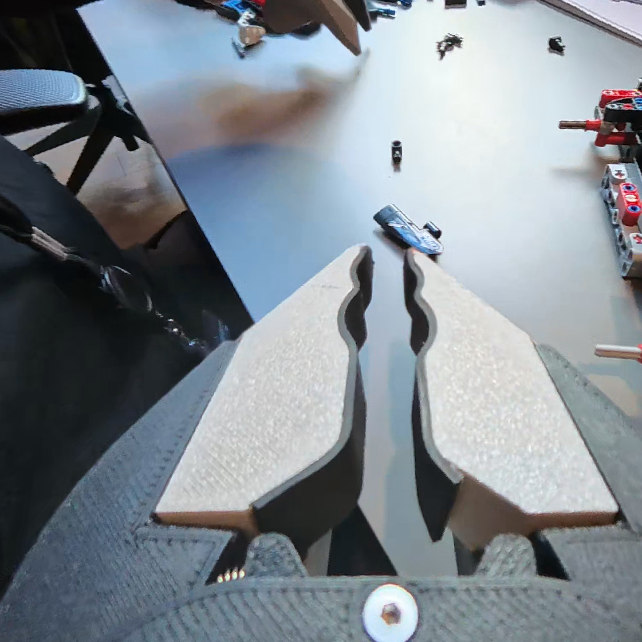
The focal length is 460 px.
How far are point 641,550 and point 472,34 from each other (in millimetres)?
436

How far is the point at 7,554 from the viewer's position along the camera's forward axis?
163 millimetres

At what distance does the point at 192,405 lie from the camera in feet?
0.281

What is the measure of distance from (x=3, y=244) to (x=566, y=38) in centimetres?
41.6

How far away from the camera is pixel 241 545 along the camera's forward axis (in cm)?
6.5

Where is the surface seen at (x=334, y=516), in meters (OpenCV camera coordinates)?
(0.003, 0.031, 0.075)

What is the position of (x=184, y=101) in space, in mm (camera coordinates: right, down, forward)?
(-100, -171, 368)

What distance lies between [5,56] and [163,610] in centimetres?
131.6

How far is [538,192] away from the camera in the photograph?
9.54 inches

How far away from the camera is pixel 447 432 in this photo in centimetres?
7.4

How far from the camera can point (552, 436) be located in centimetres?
7.1

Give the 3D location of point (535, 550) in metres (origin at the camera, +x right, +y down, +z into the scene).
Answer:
(0.029, 0.030, 0.059)

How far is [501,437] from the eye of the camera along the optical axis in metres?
0.072

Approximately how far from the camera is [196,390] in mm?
89

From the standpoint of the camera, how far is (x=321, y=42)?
1.327 feet
